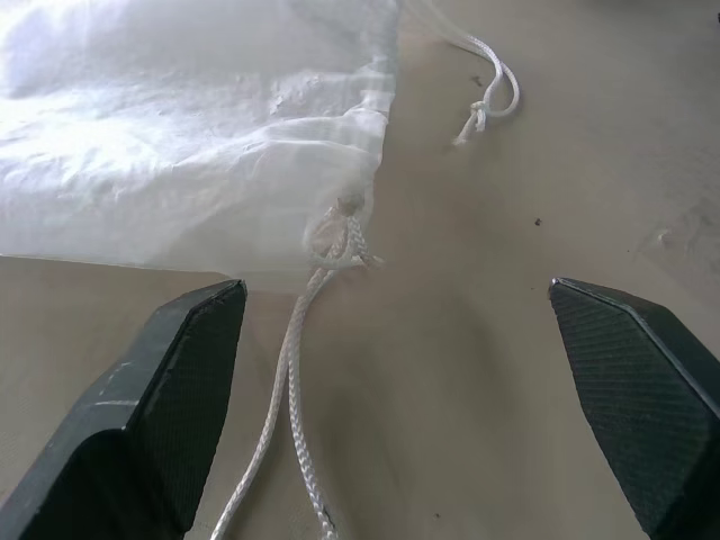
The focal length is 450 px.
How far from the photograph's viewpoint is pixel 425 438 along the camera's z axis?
0.371ft

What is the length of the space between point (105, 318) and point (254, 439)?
0.050 meters

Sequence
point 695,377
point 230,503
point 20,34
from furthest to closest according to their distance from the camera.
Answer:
1. point 20,34
2. point 230,503
3. point 695,377

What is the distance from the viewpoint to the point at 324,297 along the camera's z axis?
0.415 feet

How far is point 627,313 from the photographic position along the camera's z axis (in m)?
0.074

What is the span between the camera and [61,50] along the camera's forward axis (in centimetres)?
13.4

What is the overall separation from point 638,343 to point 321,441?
73 mm

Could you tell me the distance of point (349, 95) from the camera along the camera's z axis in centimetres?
10.6

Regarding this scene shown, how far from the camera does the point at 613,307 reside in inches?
3.06

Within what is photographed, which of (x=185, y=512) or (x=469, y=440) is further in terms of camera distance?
(x=469, y=440)

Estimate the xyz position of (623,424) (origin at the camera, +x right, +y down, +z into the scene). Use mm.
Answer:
(45, 26, 75)

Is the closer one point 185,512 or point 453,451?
point 185,512

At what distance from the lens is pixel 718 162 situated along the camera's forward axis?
0.197 m

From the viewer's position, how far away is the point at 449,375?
0.399 feet

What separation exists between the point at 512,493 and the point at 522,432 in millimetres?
15

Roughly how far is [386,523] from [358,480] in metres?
0.011

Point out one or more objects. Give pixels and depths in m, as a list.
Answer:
- drawstring bag [179, 125]: 0.121 m

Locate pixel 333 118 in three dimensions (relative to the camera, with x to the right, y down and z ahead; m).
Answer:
(-0.007, -0.041, 0.118)
